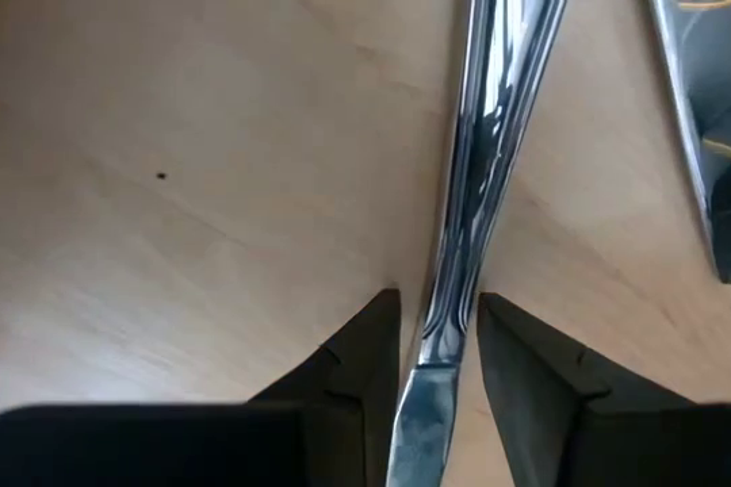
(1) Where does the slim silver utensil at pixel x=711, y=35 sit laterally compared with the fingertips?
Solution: right: 48 millimetres
